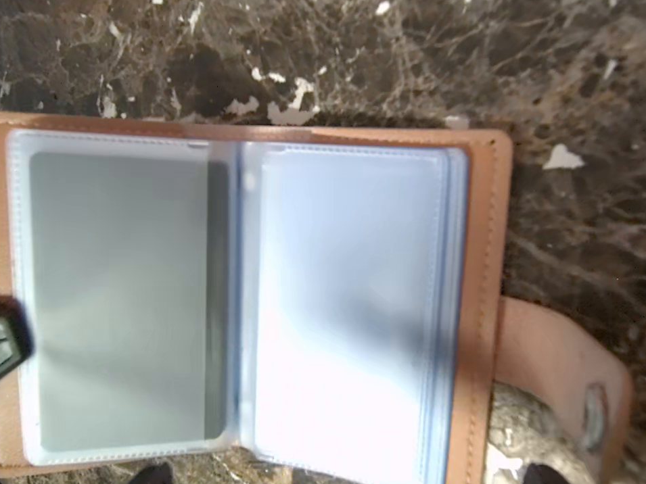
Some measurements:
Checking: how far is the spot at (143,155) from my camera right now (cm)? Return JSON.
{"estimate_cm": 13.2}
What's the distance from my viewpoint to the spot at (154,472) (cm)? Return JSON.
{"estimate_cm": 9.1}
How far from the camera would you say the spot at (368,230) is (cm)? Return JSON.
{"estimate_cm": 13.0}
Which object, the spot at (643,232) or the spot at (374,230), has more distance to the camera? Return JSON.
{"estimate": "spot at (374,230)"}
